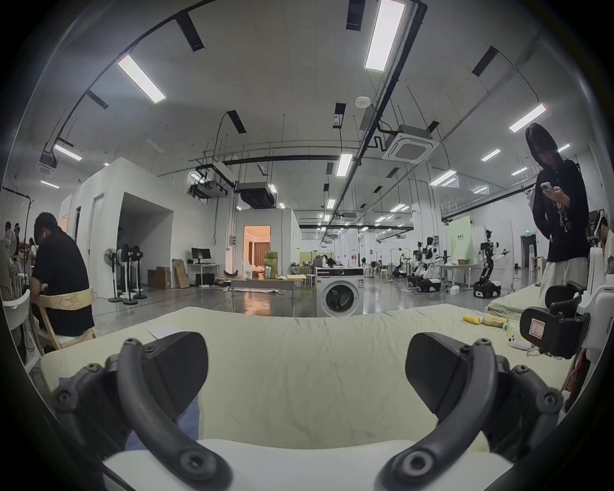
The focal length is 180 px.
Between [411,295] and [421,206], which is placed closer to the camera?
[411,295]

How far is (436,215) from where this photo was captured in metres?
6.307

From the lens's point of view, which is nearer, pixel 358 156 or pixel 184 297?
pixel 184 297

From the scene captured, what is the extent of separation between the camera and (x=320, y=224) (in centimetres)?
894.4

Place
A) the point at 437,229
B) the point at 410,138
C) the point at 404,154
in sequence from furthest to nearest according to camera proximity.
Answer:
the point at 437,229 > the point at 404,154 > the point at 410,138

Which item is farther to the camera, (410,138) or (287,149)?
(287,149)

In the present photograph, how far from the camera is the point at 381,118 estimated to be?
445.7cm

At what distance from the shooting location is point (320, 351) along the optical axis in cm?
63.9

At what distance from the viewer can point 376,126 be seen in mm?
3037

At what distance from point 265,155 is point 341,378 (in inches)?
298.03

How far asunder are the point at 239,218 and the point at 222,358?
7.345 meters

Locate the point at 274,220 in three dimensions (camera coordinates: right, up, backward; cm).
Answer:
(-132.7, 102.2, -722.8)

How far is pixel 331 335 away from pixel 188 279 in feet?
19.510

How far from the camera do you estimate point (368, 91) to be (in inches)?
137.01

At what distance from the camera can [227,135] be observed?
5.297 meters

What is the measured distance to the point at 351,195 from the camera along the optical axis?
9624 millimetres

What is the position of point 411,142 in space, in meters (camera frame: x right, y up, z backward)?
(2.139, 2.141, -2.937)

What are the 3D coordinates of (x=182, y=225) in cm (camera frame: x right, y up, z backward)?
(-400.1, 65.3, -490.6)

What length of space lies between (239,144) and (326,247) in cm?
592.0

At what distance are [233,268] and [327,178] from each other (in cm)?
628.2

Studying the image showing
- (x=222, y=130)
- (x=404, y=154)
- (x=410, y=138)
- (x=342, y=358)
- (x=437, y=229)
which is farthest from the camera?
(x=437, y=229)

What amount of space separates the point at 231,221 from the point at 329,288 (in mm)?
5903

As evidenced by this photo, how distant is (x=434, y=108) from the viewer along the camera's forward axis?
3468 mm
